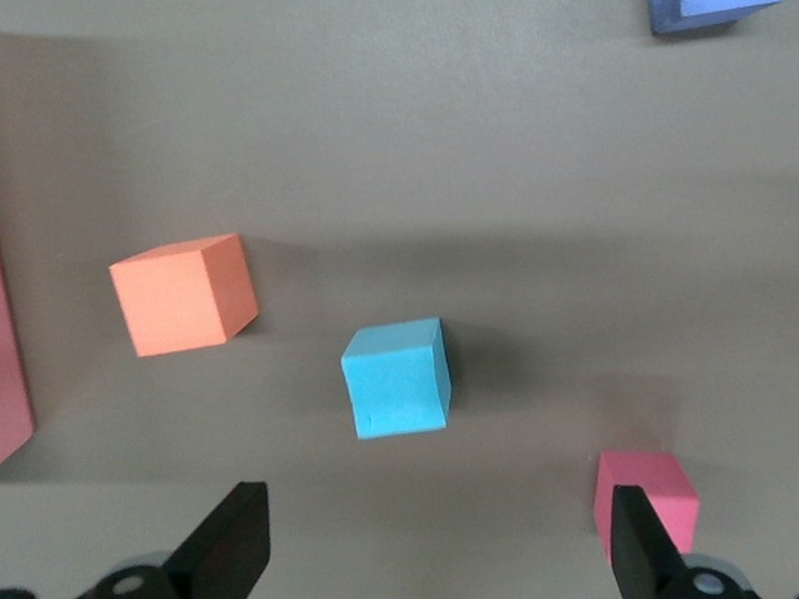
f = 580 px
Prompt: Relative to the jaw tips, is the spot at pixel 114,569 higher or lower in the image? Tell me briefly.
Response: The spot at pixel 114,569 is lower in the image.

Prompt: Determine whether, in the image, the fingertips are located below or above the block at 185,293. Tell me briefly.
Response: The fingertips appear below the block at 185,293 in the image.

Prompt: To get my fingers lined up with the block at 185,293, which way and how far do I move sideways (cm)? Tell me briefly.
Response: Something like 17.4 cm left.

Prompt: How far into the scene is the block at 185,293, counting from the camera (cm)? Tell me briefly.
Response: Depth: 36.3 cm.

